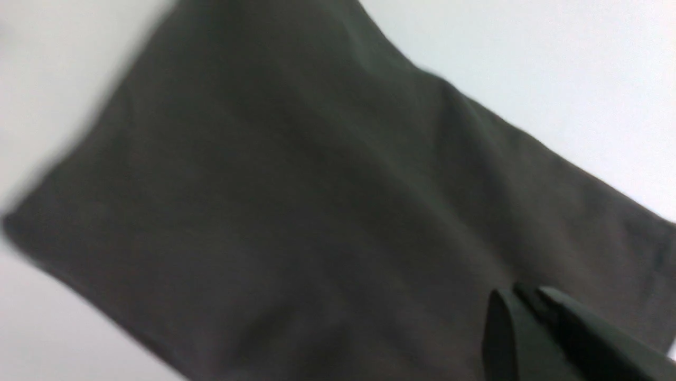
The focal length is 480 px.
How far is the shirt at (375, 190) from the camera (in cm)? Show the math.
Real size ≈ 36.0 cm
Edge pixels: (31, 190), (615, 190)
Apparent size = 615 − 31 = 584 px
Depth = focal length × real size / apparent size = 480 × 36.0 / 584 = 29.6 cm
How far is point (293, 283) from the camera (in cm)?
27.6
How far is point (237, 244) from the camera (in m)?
0.28
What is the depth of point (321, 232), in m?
0.29
